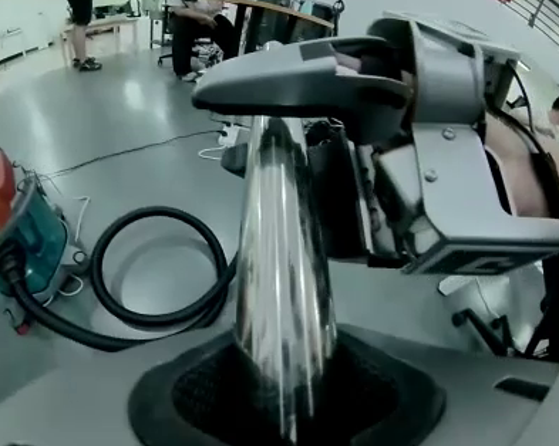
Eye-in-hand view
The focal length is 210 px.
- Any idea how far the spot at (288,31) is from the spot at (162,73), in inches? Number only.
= 51.7
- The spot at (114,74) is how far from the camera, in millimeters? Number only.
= 1565
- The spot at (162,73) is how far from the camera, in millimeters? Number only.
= 1723
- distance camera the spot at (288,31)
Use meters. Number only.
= 1.288
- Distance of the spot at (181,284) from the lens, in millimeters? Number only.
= 658
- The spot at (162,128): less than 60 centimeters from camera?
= nope
